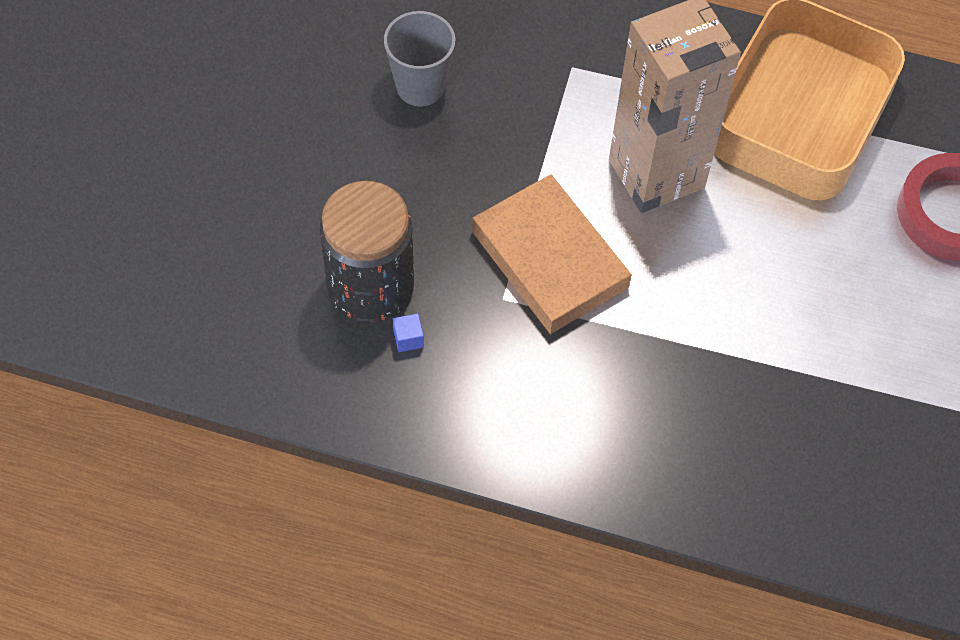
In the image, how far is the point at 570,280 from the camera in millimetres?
1500

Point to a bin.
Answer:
[807,98]

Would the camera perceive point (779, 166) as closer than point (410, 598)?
Yes

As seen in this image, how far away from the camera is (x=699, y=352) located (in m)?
1.499

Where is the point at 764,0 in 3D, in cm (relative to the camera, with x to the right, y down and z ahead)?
(46.9, -52.7, 268.3)

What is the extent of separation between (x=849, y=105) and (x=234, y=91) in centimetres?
61.5

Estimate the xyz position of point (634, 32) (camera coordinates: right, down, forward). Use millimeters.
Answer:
(133, -248, 1405)

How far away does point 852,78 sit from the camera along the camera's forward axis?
5.389 ft

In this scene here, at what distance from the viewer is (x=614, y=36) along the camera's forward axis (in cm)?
166.6

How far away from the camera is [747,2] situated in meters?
2.681

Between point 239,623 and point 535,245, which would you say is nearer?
point 535,245

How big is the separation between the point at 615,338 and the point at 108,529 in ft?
3.298

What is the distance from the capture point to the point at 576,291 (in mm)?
1495

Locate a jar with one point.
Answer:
(367,251)

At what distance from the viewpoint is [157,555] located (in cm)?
221.9

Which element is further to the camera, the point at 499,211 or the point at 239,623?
the point at 239,623

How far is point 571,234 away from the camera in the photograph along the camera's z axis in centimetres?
152.3

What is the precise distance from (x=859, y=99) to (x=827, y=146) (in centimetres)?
6.8

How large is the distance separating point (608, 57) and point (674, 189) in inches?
7.15
